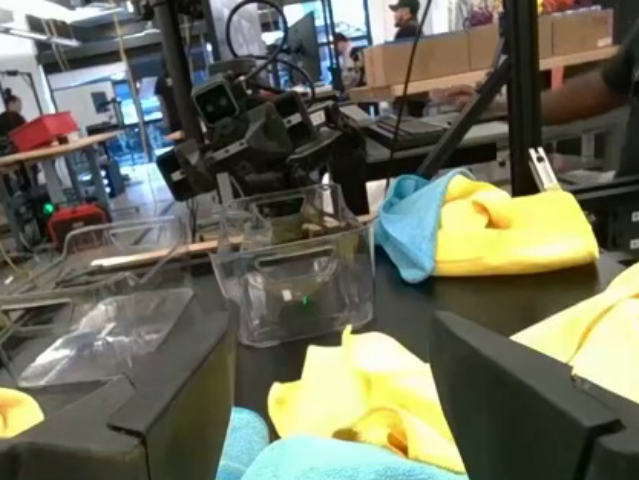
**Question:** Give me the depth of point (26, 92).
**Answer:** About 5085 millimetres.

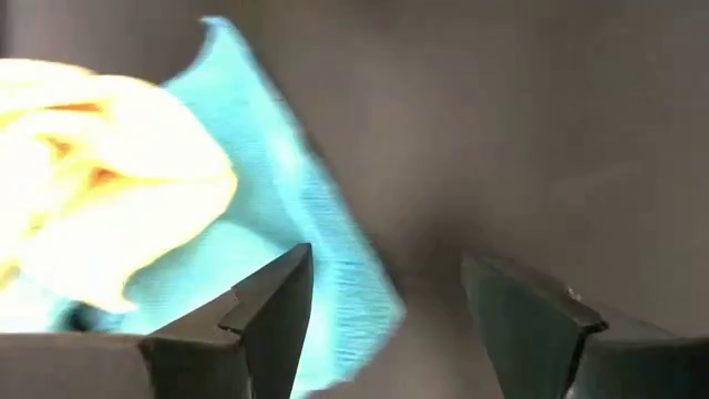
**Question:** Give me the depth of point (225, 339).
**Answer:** About 56 millimetres.

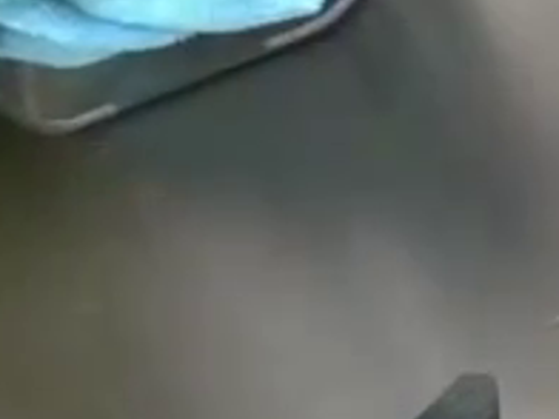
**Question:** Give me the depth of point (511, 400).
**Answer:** About 227 millimetres.

